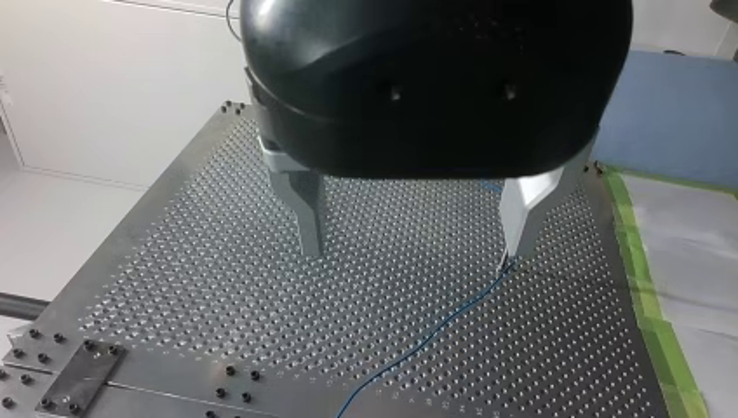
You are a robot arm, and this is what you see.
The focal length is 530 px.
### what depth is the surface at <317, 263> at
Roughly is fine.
about 79 centimeters

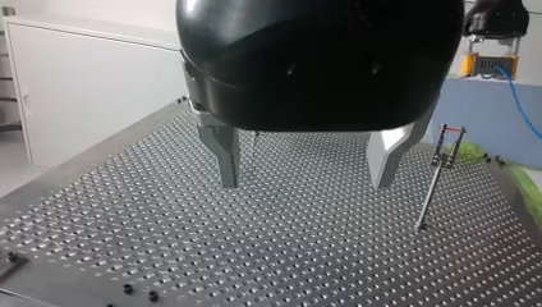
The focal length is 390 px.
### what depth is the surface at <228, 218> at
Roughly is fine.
about 57 centimeters

